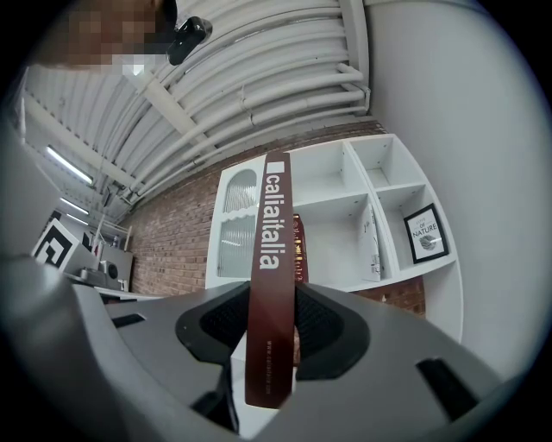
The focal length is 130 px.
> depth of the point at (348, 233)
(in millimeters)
about 599 millimeters
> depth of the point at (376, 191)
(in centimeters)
about 41.1 centimeters
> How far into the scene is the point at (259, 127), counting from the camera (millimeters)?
about 1073 millimeters
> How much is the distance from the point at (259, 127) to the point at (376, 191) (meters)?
about 1.141 meters
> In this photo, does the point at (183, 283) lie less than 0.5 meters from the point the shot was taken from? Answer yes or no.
no
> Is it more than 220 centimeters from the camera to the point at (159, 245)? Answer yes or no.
no
